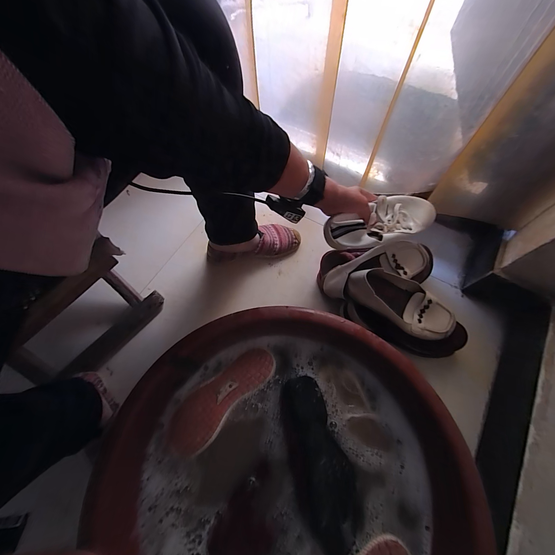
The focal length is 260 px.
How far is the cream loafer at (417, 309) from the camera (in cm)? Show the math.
Edge pixels: (353, 272), (452, 332)
Actual size ≈ 22.6 cm
Size in pixels = √((452 - 353)² + (332 - 272)²) = 116 px
Depth = focal length · actual size / size in pixels = 260 · 22.6 / 116 = 50.7 cm
